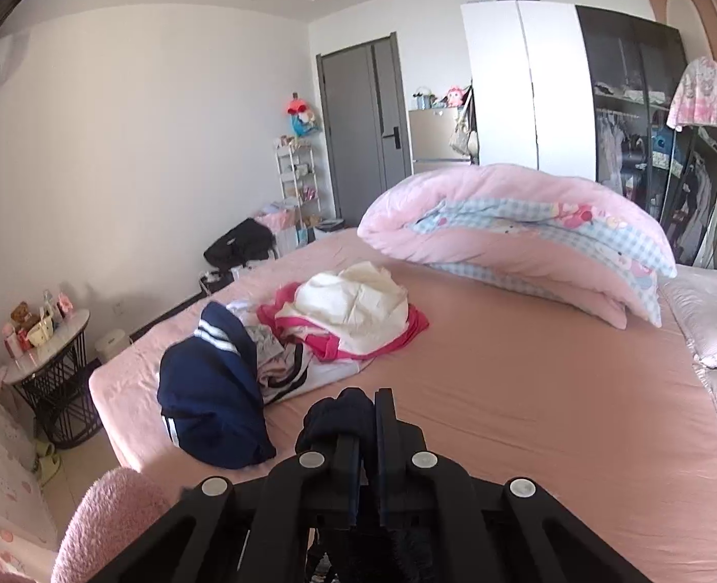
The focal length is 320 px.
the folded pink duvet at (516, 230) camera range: 2.4 ft
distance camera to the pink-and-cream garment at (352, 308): 2.1 ft
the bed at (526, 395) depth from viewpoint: 1.5 ft
